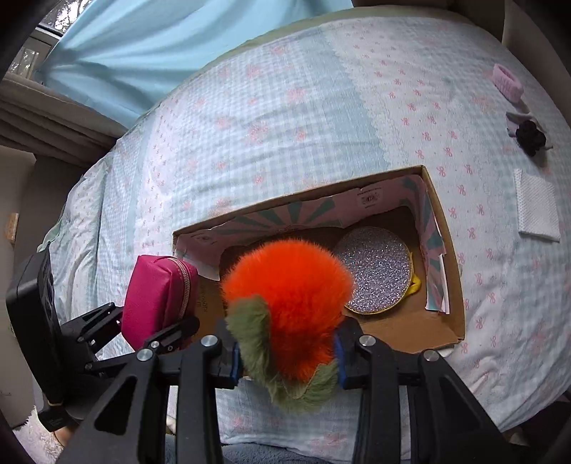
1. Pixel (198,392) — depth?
5.0 cm
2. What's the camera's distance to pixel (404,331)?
18.8 cm
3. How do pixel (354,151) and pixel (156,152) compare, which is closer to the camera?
Pixel (354,151)
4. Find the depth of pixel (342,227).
27.5 cm
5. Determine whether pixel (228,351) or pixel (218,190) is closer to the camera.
Pixel (228,351)
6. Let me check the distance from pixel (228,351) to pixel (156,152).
63.7 cm
